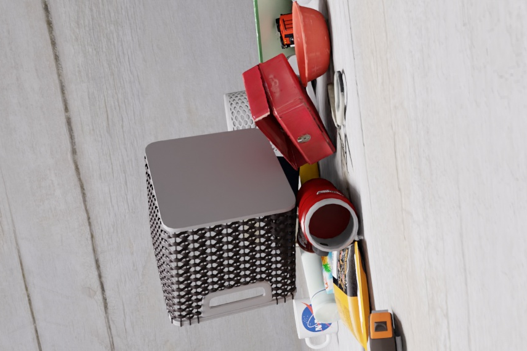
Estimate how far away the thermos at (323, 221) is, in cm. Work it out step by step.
Edge pixels: (322, 178), (322, 255)
Actual span parallel to the image plane ≈ 12.3 cm
Span in pixels = 255 − 178 = 77 px
Focal length ≈ 560 px
Distance = focal length × actual span / span in pixels = 560 × 12.3 / 77 = 89.5 cm
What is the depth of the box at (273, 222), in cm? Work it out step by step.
Edge pixels: (294, 187), (294, 254)
Actual span parallel to the image plane ≈ 16.4 cm
Span in pixels = 254 − 187 = 67 px
Distance = focal length × actual span / span in pixels = 560 × 16.4 / 67 = 137.1 cm
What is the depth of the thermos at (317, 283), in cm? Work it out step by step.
Edge pixels: (303, 236), (322, 323)
Actual span parallel to the image plane ≈ 18.7 cm
Span in pixels = √((322 − 303)² + (323 − 236)²) = 89 px
Distance = focal length × actual span / span in pixels = 560 × 18.7 / 89 = 117.7 cm
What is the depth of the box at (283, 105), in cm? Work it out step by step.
Edge pixels: (259, 63), (309, 163)
Actual span parallel to the image plane ≈ 18.5 cm
Span in pixels = √((309 − 259)² + (163 − 63)²) = 112 px
Distance = focal length × actual span / span in pixels = 560 × 18.5 / 112 = 92.5 cm
